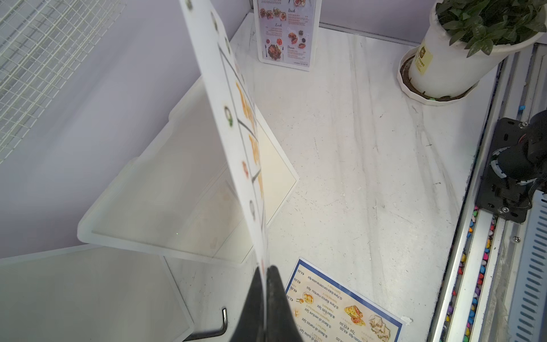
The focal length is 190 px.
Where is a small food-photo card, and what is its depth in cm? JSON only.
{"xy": [285, 32], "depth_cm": 49.5}
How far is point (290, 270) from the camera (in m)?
0.40
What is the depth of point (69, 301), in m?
0.29
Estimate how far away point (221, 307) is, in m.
0.41
